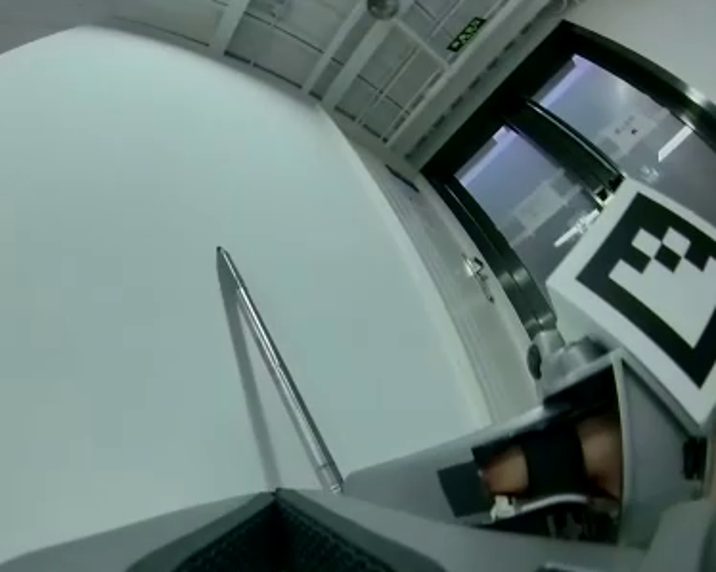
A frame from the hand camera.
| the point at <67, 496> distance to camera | 12 cm. |
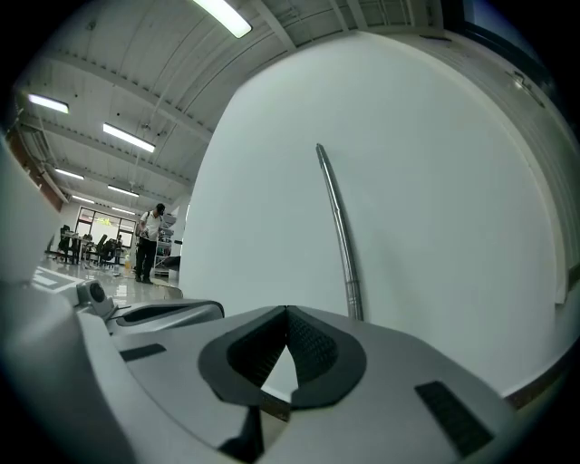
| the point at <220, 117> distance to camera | 194 cm. |
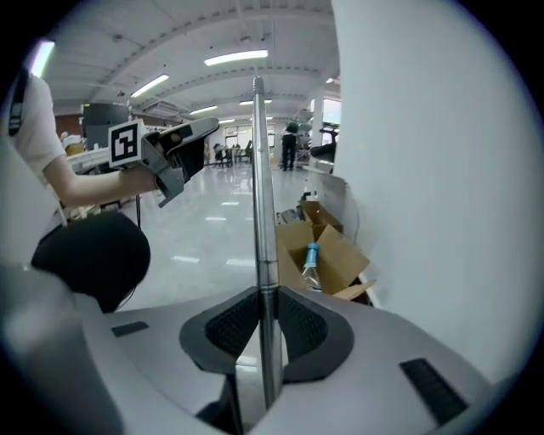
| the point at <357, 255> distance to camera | 34 cm. |
